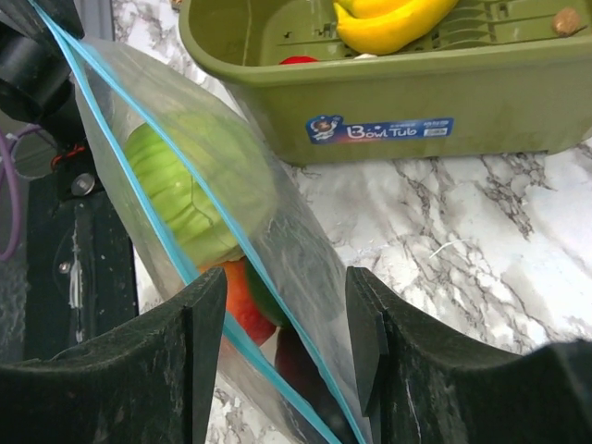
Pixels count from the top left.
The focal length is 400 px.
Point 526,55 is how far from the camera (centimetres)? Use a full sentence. In this image, the depth of point 526,55 is roughly 23.9 centimetres.
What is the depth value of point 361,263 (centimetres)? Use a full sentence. The z-distance from the camera to point 361,263 is 37.9 centimetres.
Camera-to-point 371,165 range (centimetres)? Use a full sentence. Looking through the camera, point 371,165 is about 41.7 centimetres away.
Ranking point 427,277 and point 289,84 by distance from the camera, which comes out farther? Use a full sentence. Comparing how far point 427,277 and point 289,84 are from the camera, the farther is point 427,277.
